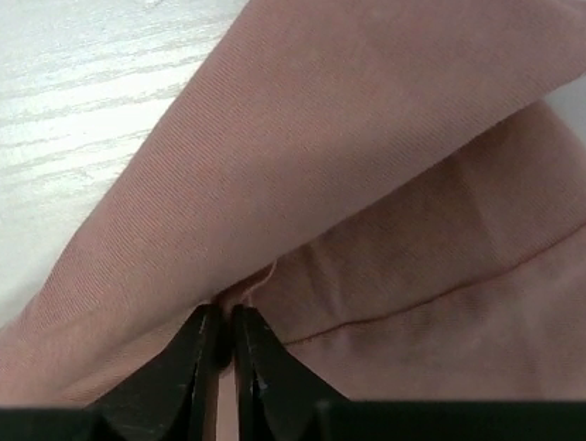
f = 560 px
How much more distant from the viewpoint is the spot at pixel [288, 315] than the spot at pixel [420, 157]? 29 mm
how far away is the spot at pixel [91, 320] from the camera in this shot 131 mm
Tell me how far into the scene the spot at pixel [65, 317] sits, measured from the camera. 133 mm
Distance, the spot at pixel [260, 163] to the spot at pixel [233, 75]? 20 mm
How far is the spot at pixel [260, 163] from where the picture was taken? 124 mm
